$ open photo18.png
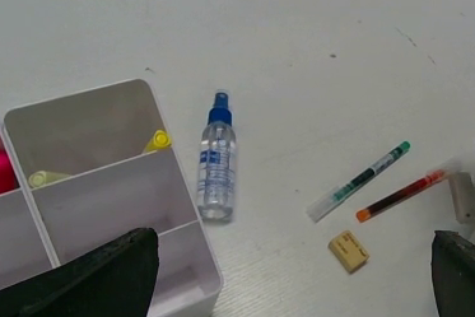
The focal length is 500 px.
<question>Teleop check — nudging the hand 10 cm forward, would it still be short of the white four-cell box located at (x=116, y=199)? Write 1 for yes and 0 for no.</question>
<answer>1</answer>
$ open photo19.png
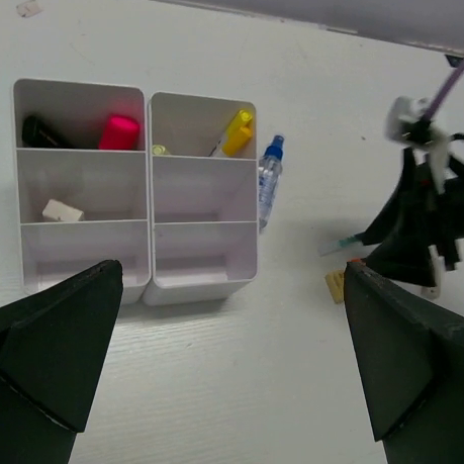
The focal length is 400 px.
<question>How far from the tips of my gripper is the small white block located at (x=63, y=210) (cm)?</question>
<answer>23.8 cm</answer>
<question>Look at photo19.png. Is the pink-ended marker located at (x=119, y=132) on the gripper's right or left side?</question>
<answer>left</answer>
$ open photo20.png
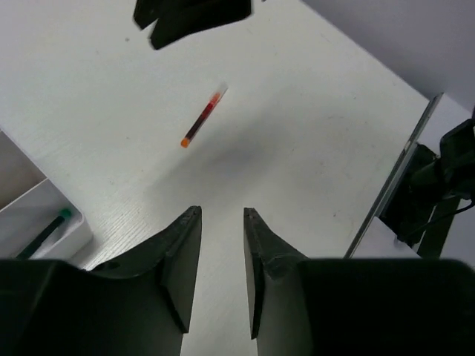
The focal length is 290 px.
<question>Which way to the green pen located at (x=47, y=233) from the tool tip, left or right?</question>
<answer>left</answer>
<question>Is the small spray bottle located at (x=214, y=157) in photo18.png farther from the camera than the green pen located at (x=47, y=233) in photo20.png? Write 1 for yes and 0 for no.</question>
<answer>1</answer>
